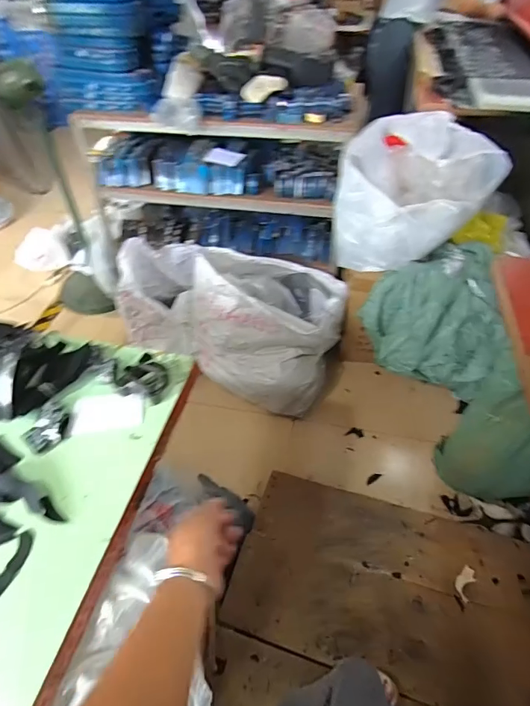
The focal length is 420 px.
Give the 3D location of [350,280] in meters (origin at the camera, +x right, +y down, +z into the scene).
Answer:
(0.376, -0.320, 1.834)

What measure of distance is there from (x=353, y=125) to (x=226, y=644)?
64.49 inches

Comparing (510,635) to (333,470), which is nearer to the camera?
(510,635)

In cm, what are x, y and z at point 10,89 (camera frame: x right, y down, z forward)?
(-95.8, -98.9, 156.6)

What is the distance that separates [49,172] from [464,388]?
209.4 cm

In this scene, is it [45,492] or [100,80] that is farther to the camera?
[100,80]

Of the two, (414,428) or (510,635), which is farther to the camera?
(414,428)

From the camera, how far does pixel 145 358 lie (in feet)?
3.378

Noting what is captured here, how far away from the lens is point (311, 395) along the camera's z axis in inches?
71.63

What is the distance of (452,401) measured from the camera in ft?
6.268

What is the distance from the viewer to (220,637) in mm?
1149

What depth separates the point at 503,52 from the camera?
179.9 cm

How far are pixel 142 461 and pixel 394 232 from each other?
42.65 inches

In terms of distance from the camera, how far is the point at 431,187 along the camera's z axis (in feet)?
4.728

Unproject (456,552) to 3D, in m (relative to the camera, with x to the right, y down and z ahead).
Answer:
(0.606, 0.632, 1.319)

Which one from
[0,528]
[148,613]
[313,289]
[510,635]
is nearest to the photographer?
[148,613]

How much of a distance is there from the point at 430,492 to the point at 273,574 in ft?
2.258

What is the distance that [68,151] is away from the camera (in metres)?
1.880

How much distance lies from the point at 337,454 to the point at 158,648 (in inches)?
55.19

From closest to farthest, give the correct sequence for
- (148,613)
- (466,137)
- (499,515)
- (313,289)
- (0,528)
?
1. (148,613)
2. (0,528)
3. (466,137)
4. (499,515)
5. (313,289)

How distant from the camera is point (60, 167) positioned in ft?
6.409

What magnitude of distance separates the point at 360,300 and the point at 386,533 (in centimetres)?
95.7

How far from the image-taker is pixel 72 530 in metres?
0.782
